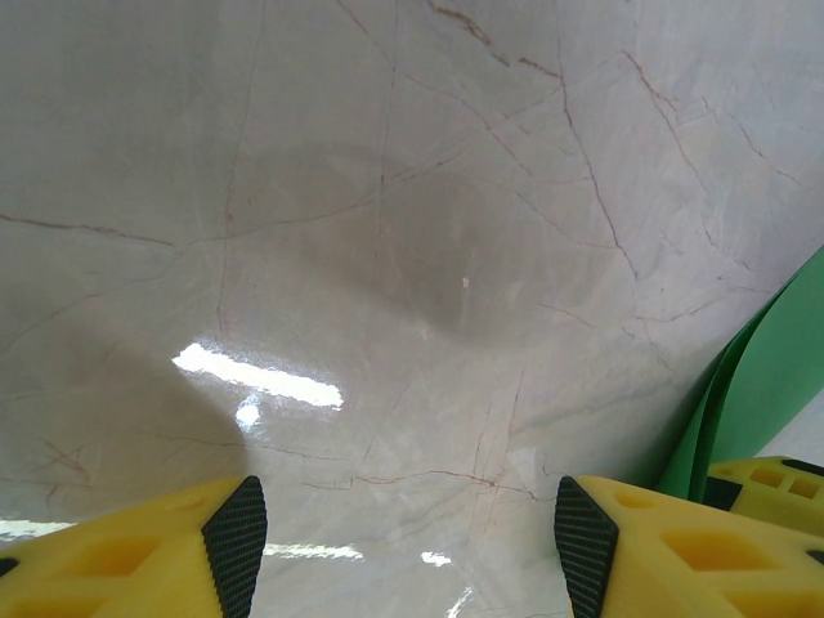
The left-right offset of the green paper at x=767, y=372 with respect to the end effector is 5.6 inches to the right.
The fingertips would draw even with the green paper at x=767, y=372 after a forward move of 3.8 inches.
